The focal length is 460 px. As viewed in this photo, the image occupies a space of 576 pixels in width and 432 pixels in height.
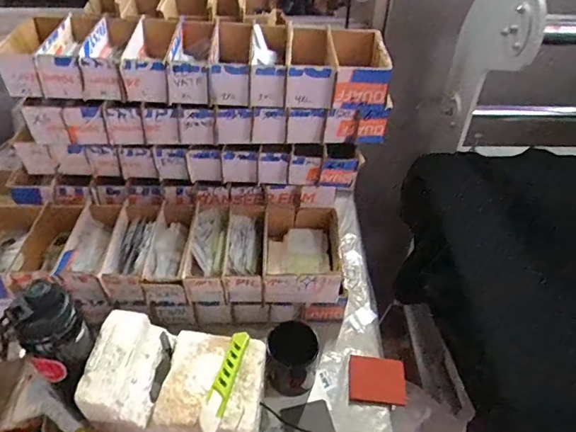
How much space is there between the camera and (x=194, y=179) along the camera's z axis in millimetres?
867

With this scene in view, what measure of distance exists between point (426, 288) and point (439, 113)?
0.458 meters

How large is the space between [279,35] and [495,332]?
89.0 cm

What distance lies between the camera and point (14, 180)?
857 mm

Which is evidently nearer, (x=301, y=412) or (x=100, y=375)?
(x=100, y=375)

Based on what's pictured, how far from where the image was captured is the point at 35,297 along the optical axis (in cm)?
54.2

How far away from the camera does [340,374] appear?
0.769 metres

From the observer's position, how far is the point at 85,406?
583mm

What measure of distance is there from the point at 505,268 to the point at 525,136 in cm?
33.7

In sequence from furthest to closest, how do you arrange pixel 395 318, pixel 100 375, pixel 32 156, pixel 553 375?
pixel 395 318 > pixel 553 375 > pixel 32 156 > pixel 100 375

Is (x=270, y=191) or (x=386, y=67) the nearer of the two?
(x=386, y=67)

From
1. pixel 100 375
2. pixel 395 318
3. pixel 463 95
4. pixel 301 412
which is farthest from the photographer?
pixel 395 318

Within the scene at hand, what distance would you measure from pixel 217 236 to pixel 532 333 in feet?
2.679

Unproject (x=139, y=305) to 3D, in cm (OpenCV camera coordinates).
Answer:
(-25.3, 15.2, 77.9)

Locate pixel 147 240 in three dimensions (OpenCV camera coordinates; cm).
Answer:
(-23.7, 4.1, 77.5)

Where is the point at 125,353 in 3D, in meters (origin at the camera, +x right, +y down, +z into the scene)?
(-0.223, 0.189, 0.630)

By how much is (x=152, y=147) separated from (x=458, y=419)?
84.4cm

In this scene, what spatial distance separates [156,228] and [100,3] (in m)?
0.469

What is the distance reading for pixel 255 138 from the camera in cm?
81.7

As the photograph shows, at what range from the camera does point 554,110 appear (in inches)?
41.06

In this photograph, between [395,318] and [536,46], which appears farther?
[395,318]

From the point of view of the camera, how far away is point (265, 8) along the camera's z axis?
0.934 meters

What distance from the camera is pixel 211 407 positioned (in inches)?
23.04
